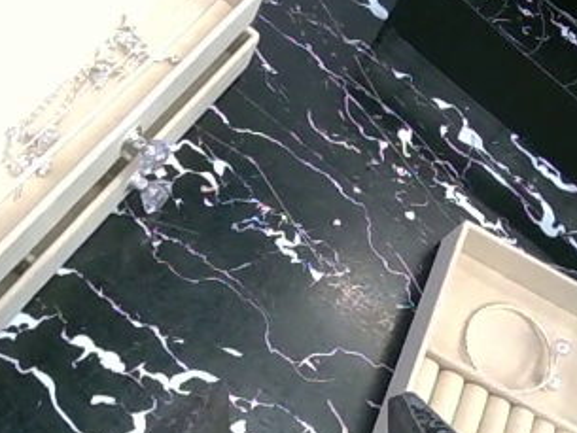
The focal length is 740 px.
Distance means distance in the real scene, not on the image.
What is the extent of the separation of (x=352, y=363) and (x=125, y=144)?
16.3 centimetres

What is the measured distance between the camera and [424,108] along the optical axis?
1.611 ft

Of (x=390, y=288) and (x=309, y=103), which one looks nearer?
(x=390, y=288)

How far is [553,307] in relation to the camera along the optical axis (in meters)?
0.445

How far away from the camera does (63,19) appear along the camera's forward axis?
38.6 cm

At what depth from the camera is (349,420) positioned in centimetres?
38.0

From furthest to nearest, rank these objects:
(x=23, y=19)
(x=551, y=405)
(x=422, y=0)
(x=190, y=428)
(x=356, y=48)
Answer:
(x=356, y=48) > (x=422, y=0) > (x=551, y=405) > (x=23, y=19) > (x=190, y=428)

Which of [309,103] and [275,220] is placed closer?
[275,220]

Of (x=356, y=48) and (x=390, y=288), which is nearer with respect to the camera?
(x=390, y=288)

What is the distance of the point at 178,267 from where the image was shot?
391mm

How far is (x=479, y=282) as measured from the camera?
436 mm

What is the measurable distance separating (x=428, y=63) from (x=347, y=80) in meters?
0.067

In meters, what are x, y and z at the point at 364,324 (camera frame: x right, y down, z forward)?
(0.042, 0.060, 0.408)

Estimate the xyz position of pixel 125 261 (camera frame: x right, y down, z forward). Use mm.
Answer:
(-83, 24, 384)

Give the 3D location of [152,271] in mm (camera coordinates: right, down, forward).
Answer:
(-70, 29, 386)

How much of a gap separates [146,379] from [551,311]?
0.812 ft

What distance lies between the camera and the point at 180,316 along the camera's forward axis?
1.245ft

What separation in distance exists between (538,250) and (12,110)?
0.317 m

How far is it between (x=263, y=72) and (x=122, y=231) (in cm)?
14.0

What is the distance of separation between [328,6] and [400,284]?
196 millimetres

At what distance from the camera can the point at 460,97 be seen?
19.91 inches

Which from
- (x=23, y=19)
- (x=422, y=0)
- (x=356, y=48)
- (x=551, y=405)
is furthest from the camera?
(x=356, y=48)

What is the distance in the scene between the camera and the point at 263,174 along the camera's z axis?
1.417 ft
